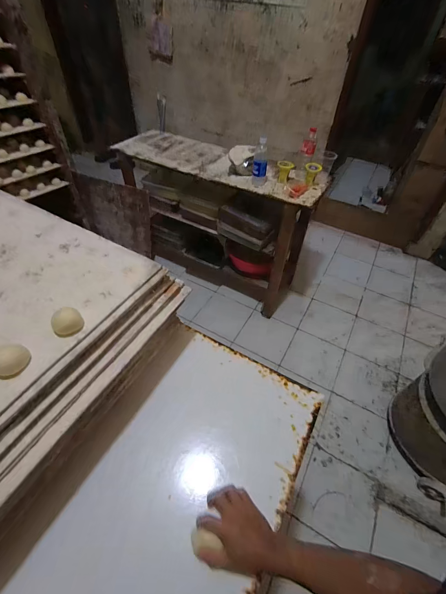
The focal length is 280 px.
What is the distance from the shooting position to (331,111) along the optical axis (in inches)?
75.47

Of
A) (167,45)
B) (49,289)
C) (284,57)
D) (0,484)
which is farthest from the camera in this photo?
(167,45)

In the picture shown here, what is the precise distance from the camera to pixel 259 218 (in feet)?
4.984

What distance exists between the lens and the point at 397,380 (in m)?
1.520

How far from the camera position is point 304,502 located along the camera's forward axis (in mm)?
1187

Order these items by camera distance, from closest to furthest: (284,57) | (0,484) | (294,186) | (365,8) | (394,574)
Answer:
1. (394,574)
2. (0,484)
3. (294,186)
4. (365,8)
5. (284,57)

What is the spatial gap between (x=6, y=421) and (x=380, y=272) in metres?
2.224

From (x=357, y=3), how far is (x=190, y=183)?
1331mm

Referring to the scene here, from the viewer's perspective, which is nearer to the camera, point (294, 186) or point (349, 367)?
point (294, 186)

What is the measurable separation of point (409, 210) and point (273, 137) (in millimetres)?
1164

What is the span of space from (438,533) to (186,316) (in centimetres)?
146.6

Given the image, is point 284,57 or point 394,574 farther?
point 284,57

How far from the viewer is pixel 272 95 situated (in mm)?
2010

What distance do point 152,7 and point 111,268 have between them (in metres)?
2.507

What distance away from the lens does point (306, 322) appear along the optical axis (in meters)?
1.749

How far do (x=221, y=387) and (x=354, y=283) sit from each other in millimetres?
1700

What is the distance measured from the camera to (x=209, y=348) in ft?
2.351

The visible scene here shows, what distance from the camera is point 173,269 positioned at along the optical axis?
2.000 metres

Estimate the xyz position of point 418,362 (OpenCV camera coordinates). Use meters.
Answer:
(1.080, 0.361, 1.564)

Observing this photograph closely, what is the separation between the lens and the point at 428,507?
112.7cm

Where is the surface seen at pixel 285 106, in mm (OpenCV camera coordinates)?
(440, -1350, 2002)

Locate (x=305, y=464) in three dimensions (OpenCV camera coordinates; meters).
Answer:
(0.368, 0.746, 1.261)

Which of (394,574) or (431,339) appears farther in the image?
(431,339)
